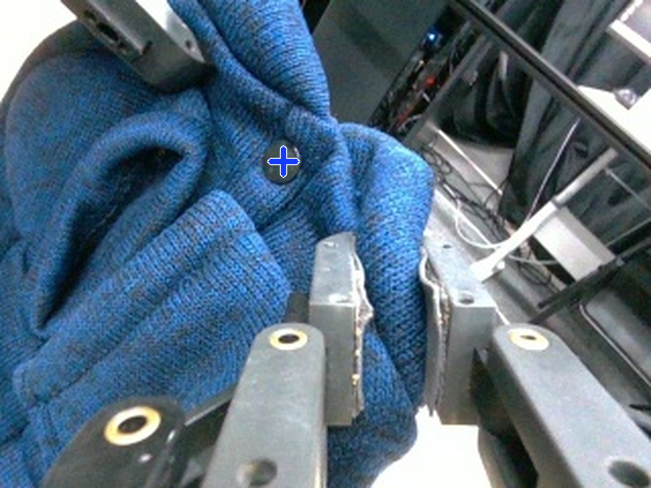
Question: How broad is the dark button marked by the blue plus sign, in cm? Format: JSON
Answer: {"estimate_cm": 1.1}

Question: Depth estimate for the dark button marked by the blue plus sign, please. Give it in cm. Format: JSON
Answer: {"estimate_cm": 12.8}

